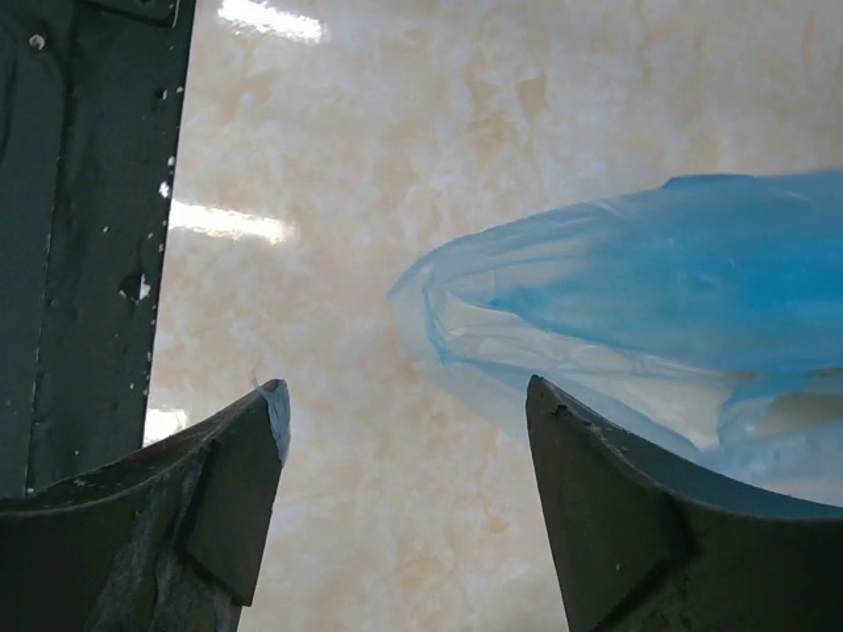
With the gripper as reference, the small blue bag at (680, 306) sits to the right.
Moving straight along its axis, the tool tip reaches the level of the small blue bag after 21 cm.
